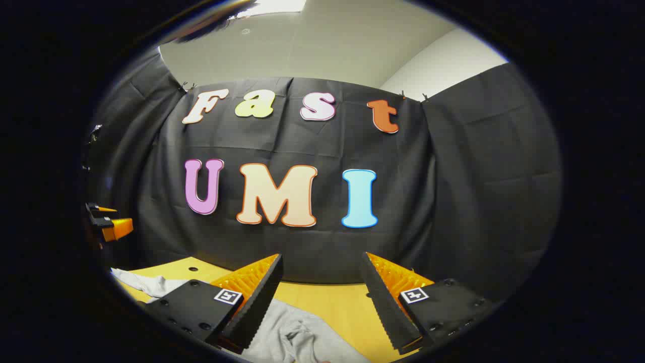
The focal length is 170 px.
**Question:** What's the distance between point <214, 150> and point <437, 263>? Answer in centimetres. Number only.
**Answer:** 135.3

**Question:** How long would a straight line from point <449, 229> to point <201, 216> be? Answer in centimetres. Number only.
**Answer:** 128.3

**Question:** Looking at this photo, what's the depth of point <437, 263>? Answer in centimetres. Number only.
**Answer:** 60.8

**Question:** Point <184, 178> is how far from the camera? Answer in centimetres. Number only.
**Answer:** 65.2

